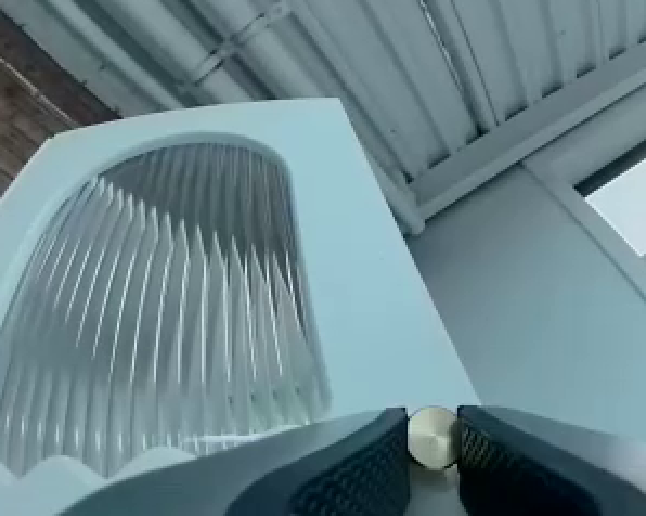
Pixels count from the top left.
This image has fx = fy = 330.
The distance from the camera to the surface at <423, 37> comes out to 114 centimeters.
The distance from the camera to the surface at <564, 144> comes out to 126 centimeters.
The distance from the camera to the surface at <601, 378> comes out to 78 centimeters.
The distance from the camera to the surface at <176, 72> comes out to 82 centimeters.
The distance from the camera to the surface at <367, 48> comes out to 116 centimeters.
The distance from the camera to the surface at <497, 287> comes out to 119 centimeters.
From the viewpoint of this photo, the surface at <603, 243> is 96 centimeters away.
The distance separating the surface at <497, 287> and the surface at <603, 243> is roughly 47 centimeters.
